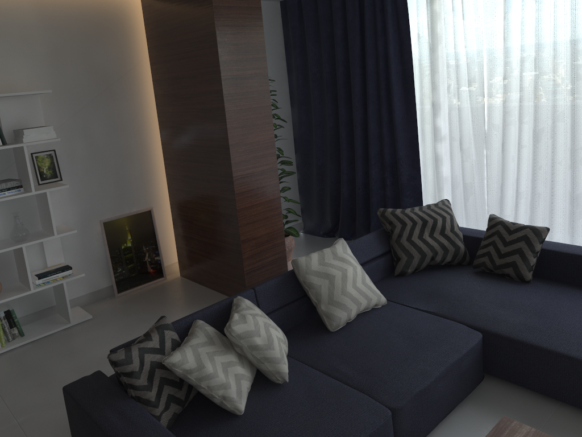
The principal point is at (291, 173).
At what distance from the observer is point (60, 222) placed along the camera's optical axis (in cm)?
410

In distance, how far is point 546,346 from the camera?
8.24ft

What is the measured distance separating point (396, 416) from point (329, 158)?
3300mm

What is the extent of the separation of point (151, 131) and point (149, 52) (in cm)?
71

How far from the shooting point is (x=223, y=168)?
3883mm

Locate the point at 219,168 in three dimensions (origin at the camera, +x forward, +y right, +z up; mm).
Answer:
(3925, -558, 39)

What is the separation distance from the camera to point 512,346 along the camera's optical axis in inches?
103

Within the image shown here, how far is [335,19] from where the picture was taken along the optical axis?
4.83m

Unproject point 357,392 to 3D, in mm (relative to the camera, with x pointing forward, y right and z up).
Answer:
(2298, 306, -1000)

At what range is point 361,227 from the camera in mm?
5109

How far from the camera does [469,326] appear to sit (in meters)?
2.80

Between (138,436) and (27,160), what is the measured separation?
2.47 metres

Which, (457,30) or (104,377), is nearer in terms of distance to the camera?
(104,377)

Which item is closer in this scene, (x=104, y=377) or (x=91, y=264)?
(x=104, y=377)

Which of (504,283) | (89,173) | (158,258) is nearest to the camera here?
(504,283)

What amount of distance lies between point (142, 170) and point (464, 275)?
2.87m

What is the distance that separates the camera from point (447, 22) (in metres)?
4.12

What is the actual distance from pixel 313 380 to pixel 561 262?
184 cm

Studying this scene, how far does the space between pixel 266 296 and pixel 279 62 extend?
3.20m

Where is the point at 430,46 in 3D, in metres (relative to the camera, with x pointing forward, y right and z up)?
(4.23, 1.17, 1.07)

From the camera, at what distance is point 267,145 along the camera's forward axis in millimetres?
4028

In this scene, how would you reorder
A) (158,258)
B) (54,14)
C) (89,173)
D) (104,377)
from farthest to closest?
1. (158,258)
2. (89,173)
3. (54,14)
4. (104,377)
